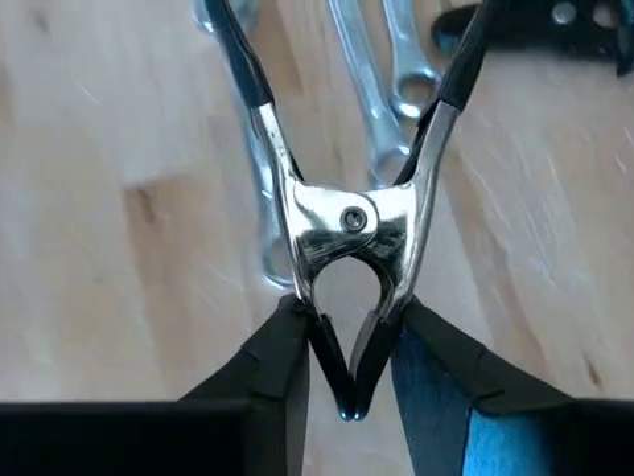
Prompt: So how far is the surface at <543, 329> from the surface at <492, 237> (m)? A rough figure will do.
Response: ~0.04 m

Prompt: What distance separates the surface at <536, 329> from the camera (m)? A rough figure will do.
Response: ~0.16 m

Prompt: When you look at this picture and think about how far things are from the camera, which would you say is nearer, the surface at <554, 69> or the surface at <395, 300>?
Response: the surface at <395, 300>

Prompt: What depth does the camera see the surface at <528, 179> at (m)? A rough figure will do.
Response: ~0.17 m

Prompt: Can you tell how far the surface at <543, 329> is from the camera (m)? A rough figure will do.
Response: ~0.16 m

